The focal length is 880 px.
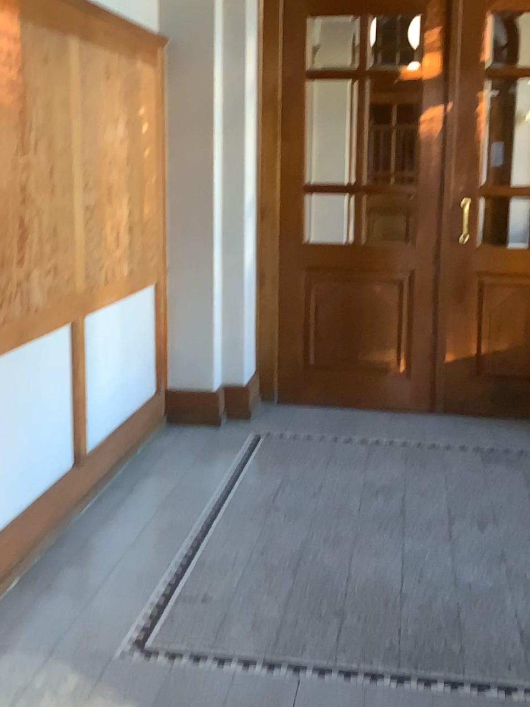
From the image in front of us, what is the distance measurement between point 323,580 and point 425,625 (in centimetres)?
47

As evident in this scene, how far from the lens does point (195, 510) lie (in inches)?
160

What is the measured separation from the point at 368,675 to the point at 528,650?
22.2 inches

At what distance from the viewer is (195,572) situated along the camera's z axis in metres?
3.46

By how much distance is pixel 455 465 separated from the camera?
463cm

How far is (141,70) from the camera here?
4.57m

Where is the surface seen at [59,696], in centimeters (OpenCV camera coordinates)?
(-60, 100, 267)

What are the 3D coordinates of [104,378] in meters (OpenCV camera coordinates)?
(-0.79, 0.12, 4.34)

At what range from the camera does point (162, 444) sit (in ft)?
16.4

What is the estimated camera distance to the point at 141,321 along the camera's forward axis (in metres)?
4.86

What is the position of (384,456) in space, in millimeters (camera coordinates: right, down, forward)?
(641, 551, 4755)

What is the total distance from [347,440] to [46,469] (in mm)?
1920

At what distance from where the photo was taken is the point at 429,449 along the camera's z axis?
4.89 metres

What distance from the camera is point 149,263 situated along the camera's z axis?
492cm

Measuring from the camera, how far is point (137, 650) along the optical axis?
9.55 ft
